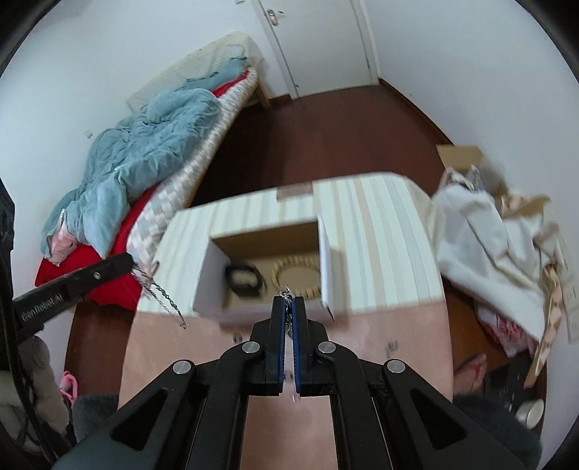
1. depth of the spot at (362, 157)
About 112.6 cm.
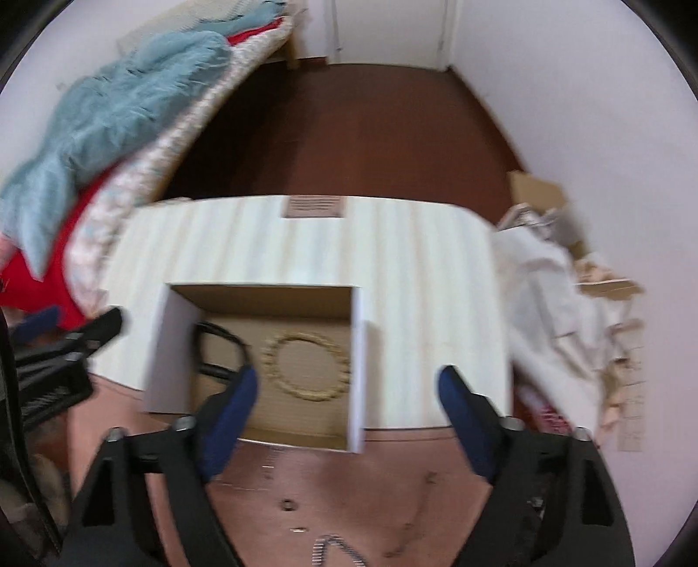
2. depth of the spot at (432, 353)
About 24.8 cm.
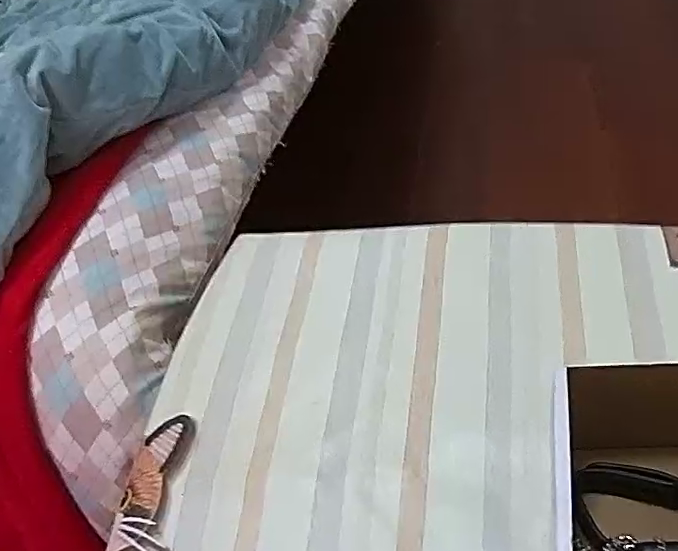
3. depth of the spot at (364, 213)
About 114.8 cm.
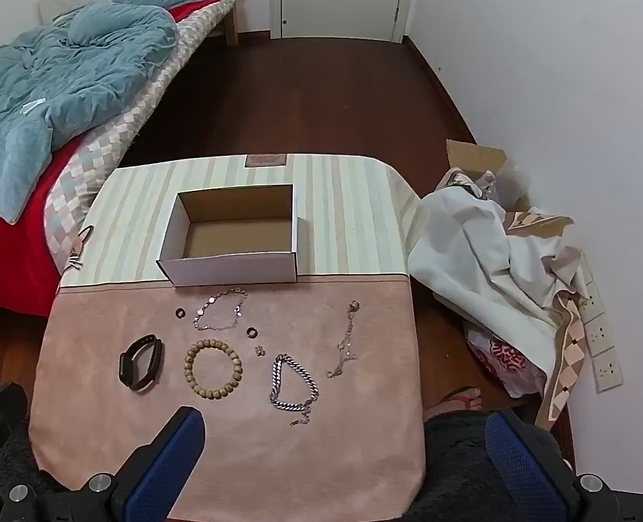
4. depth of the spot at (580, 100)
About 63.5 cm.
